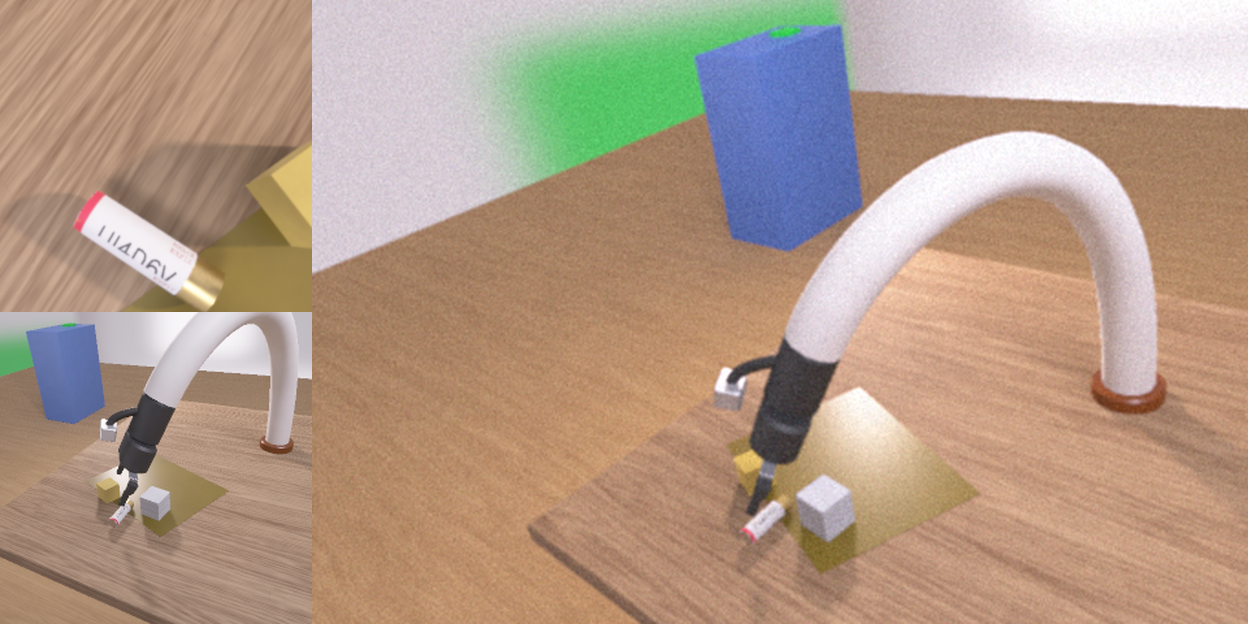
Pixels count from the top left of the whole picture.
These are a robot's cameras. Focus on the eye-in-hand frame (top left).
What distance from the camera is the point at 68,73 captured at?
0.196m

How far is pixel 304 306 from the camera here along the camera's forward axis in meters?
0.177

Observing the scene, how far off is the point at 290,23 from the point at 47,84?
14.3 cm

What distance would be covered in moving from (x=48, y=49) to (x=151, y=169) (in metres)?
0.090

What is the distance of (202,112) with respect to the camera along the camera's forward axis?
19.5cm

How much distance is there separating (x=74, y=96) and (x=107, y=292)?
10.3 cm

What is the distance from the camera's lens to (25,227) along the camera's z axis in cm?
17.8

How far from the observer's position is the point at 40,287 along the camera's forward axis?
173 mm

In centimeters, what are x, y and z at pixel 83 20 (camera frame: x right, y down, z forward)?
(-4.2, -7.9, 20.3)

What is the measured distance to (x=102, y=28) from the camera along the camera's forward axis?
203 millimetres

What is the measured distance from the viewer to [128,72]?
0.198 m

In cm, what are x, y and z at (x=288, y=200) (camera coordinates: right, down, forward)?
(5.4, 1.8, 15.2)

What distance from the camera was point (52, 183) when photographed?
0.183 metres

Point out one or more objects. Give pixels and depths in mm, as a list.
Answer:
- battery (151,251): 158 mm
